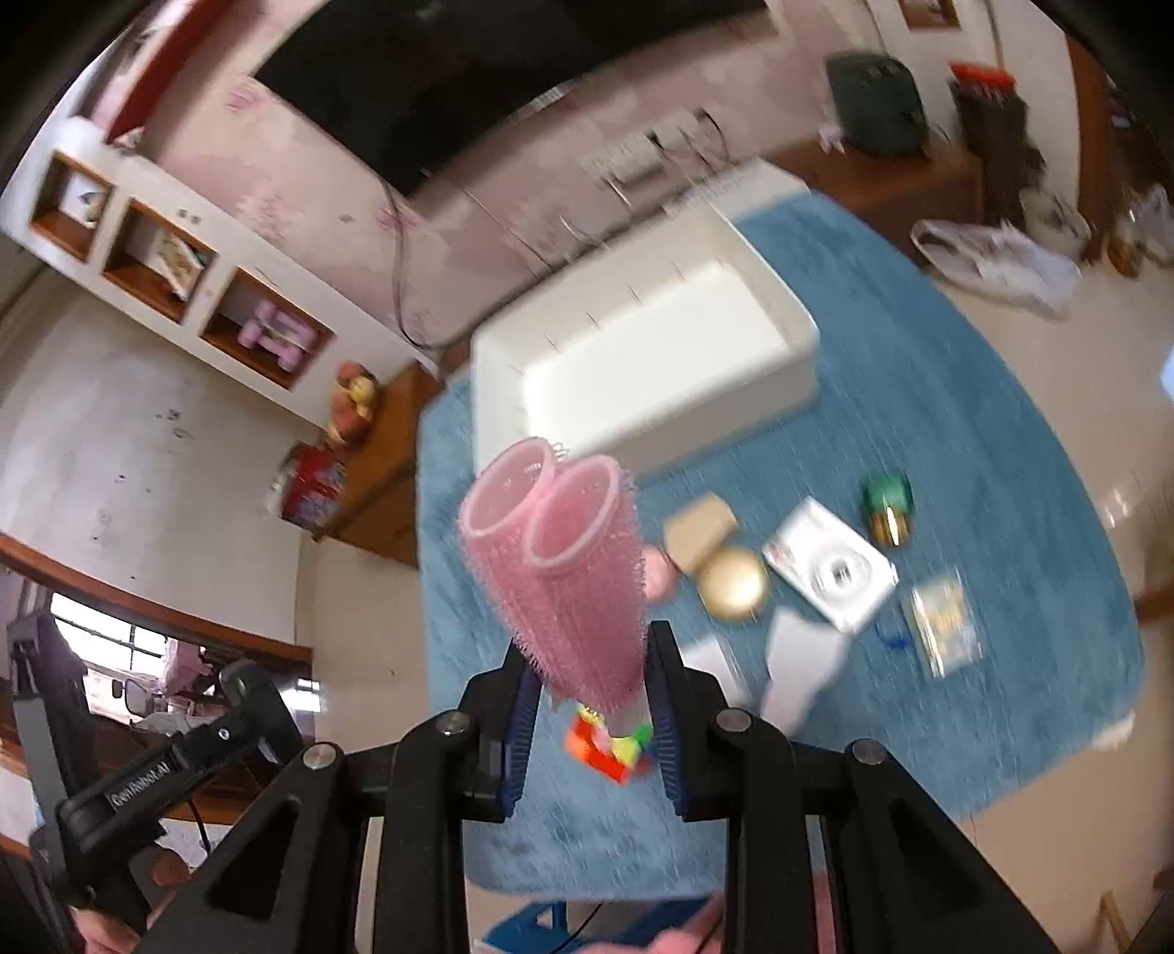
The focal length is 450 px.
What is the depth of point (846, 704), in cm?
25.9
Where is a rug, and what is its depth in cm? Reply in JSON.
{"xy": [976, 411], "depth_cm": 26.0}
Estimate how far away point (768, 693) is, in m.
0.27
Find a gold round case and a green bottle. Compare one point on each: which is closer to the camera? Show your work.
Gold round case: at (734, 583), depth ≈ 31.7 cm
Green bottle: at (888, 503), depth ≈ 25.9 cm
Comparison: 25.9 < 31.7
Closer: green bottle
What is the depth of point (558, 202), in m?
1.00
